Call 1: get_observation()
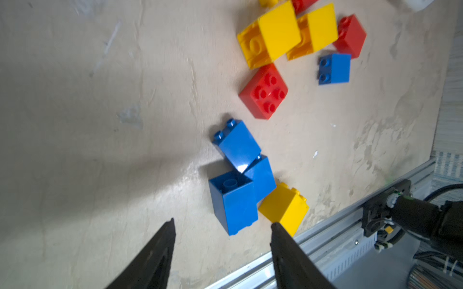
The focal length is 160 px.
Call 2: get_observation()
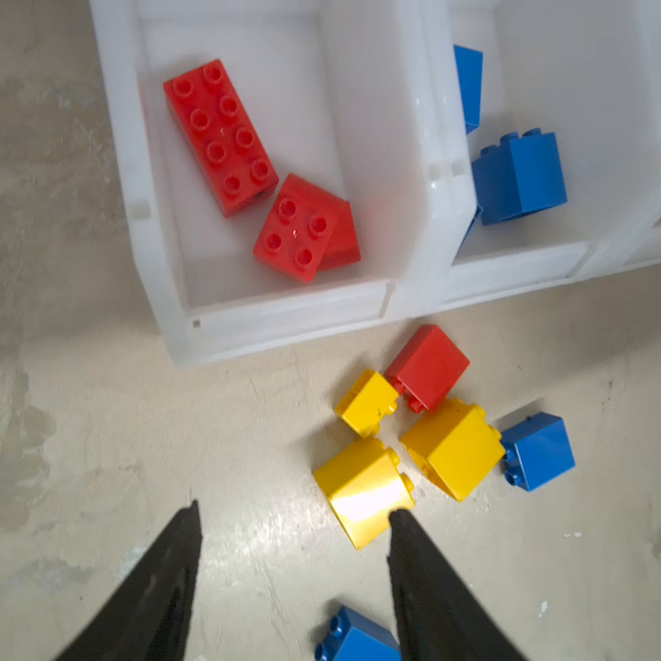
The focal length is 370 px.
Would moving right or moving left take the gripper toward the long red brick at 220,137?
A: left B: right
A

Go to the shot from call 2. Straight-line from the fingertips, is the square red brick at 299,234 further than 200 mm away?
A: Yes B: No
B

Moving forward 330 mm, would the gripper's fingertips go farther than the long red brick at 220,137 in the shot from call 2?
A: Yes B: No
A

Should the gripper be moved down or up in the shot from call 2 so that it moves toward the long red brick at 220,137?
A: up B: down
A

